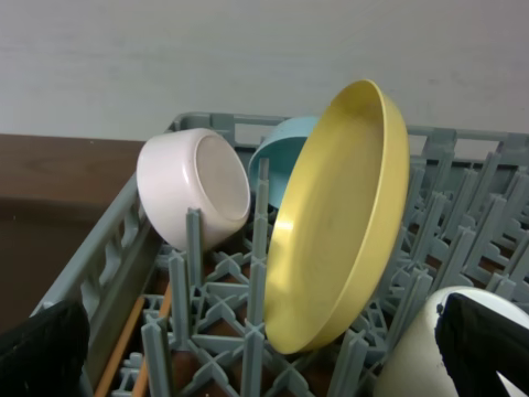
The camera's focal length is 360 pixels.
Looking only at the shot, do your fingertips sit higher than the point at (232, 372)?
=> yes
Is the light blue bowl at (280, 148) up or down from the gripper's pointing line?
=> down
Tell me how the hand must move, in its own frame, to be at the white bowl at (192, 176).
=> left 5.2 cm, down 3.3 cm, forward 19.4 cm
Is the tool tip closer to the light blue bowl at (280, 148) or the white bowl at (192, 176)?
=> the white bowl
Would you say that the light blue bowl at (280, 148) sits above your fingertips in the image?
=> yes
